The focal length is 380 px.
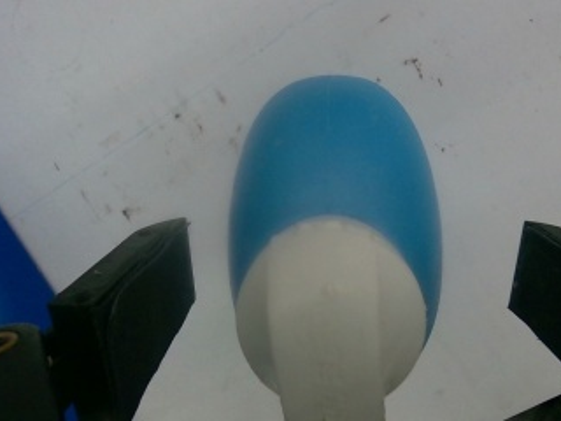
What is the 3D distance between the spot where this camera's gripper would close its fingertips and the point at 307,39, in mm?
169

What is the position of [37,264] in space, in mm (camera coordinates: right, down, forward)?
(-173, 38, 287)

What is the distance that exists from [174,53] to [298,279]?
0.233 metres

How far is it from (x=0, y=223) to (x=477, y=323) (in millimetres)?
335

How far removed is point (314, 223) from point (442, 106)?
0.200m

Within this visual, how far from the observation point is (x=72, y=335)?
0.063 m

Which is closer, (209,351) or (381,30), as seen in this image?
(381,30)

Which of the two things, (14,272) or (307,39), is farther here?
(14,272)

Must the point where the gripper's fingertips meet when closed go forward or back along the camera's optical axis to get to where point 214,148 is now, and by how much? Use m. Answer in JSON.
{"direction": "forward", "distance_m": 0.143}

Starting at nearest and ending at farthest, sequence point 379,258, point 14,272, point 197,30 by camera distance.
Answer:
1. point 379,258
2. point 197,30
3. point 14,272

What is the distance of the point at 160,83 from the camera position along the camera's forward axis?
255mm

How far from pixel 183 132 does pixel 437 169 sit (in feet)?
0.549

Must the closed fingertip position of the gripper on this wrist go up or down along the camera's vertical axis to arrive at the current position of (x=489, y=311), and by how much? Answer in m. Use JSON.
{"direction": "down", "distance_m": 0.060}

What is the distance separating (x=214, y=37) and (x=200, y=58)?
1.6 centimetres

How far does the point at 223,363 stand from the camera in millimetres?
277

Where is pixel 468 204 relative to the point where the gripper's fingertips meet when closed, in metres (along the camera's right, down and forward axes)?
(0.103, -0.012, 0.124)

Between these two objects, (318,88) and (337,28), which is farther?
(337,28)

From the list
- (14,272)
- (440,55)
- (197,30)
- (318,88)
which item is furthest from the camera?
(14,272)

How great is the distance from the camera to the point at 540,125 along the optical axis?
0.729 feet

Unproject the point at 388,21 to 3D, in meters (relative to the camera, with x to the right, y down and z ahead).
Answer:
(0.066, -0.116, 0.228)

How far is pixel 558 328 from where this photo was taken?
7.6 cm

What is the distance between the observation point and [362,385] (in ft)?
0.181

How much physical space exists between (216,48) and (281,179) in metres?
0.195

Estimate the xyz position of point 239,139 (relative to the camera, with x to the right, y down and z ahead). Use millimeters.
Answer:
(-26, -46, 252)

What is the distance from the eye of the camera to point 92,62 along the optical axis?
260mm

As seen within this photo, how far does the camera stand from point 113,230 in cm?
27.5

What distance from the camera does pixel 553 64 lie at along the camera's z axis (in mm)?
216
